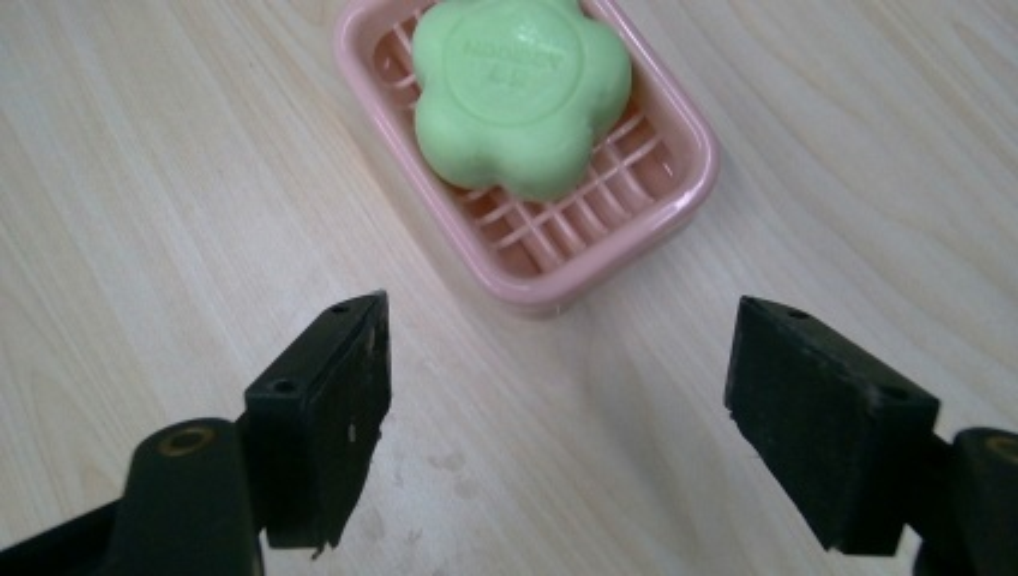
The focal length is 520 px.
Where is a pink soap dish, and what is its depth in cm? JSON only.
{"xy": [539, 248], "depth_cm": 17.3}
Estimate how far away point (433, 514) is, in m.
0.182
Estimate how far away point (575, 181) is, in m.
0.147
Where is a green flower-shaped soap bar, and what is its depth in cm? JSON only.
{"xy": [522, 66], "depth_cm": 14.2}
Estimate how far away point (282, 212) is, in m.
0.201
